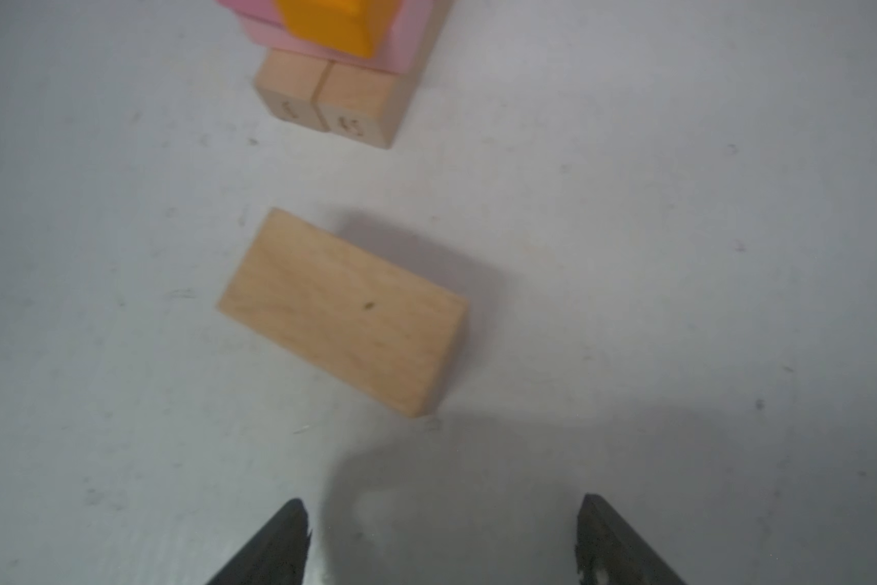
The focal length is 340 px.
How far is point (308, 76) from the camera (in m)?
0.116
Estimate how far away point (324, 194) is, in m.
0.123
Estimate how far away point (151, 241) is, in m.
0.127
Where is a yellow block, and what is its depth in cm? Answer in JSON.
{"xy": [346, 26], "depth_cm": 9.4}
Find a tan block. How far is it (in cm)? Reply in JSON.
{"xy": [374, 323], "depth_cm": 8.4}
